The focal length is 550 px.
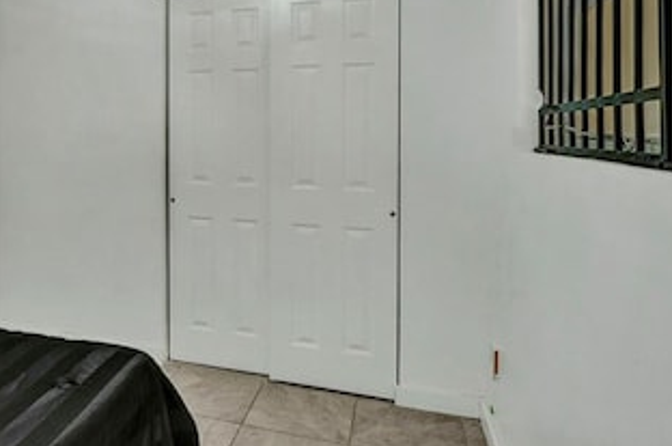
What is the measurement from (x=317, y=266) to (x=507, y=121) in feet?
3.73

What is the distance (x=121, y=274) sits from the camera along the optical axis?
309 centimetres

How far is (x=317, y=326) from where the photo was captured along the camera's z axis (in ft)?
9.85

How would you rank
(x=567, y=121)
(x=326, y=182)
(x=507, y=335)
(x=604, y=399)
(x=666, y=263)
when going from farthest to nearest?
1. (x=326, y=182)
2. (x=507, y=335)
3. (x=567, y=121)
4. (x=604, y=399)
5. (x=666, y=263)

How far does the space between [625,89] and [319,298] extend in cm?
187

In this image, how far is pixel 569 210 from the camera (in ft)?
5.24

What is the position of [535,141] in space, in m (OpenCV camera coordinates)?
(0.68, -0.32, 2.21)

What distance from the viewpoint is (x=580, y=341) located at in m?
1.51

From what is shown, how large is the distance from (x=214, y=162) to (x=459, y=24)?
1398mm

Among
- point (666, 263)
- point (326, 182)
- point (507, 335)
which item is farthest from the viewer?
point (326, 182)

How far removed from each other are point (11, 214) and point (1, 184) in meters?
0.20

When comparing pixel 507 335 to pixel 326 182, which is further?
pixel 326 182

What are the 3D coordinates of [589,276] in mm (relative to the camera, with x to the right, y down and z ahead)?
(532, 102, 1438)

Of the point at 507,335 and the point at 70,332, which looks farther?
the point at 70,332

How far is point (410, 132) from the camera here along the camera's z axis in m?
2.80

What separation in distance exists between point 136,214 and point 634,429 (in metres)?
2.49

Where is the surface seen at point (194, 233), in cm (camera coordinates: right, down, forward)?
(-80, 6, 304)

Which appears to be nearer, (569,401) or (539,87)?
(569,401)

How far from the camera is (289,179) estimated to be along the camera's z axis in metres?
2.90

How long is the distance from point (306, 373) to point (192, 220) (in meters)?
0.99

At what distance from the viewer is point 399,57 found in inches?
108

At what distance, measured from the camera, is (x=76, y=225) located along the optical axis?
307 cm

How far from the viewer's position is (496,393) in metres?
2.64
